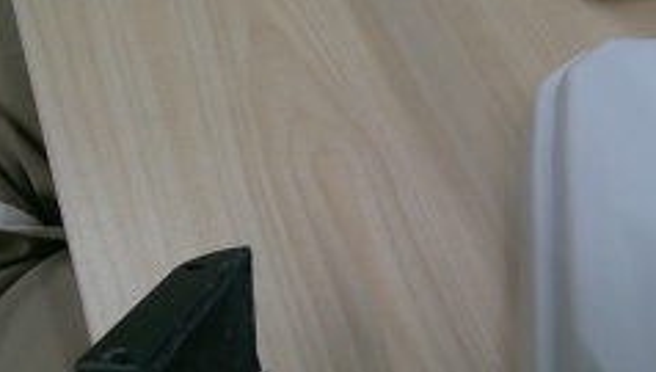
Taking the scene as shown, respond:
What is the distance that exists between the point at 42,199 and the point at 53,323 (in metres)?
0.074

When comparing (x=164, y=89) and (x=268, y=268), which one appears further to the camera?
(x=164, y=89)

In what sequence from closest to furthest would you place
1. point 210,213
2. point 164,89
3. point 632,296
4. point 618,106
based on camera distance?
point 632,296 → point 618,106 → point 210,213 → point 164,89

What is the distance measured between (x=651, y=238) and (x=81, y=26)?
0.181 m

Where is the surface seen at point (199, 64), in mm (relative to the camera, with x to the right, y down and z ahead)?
(-39, -37, 196)

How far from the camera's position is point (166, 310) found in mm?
76

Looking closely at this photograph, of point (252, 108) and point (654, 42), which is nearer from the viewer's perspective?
point (654, 42)

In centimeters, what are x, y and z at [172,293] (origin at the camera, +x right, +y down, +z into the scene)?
(-2.0, 1.4, 8.1)

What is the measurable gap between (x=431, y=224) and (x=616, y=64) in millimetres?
64

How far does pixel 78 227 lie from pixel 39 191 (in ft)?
0.474

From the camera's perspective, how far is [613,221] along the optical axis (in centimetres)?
13.0

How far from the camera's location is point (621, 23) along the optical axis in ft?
0.631

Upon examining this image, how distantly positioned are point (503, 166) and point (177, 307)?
0.118 metres

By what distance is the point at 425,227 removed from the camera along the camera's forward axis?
163mm

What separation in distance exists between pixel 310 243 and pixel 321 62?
0.062 meters

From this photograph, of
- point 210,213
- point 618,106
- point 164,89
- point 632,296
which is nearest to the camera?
point 632,296

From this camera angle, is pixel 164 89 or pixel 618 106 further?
pixel 164 89

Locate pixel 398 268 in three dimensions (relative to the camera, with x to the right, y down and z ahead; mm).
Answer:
(19, 22, 158)

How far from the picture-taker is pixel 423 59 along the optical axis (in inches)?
7.51

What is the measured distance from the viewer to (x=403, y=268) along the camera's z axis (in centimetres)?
15.8

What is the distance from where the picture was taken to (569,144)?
0.141 metres

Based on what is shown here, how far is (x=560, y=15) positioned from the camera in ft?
0.642

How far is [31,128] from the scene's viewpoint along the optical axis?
1.000 ft
